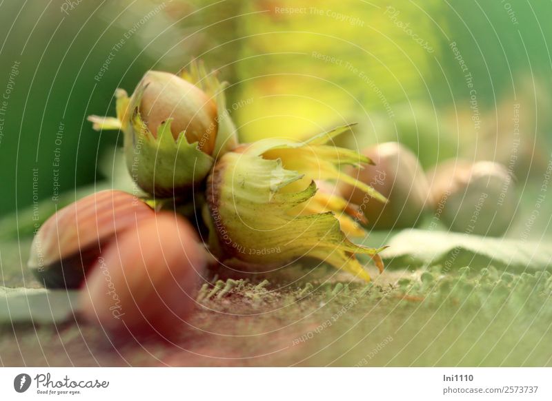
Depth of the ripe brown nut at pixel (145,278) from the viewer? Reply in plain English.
It's roughly 0.129 m from the lens.

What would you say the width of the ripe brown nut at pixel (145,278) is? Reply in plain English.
Close to 0.015 m.

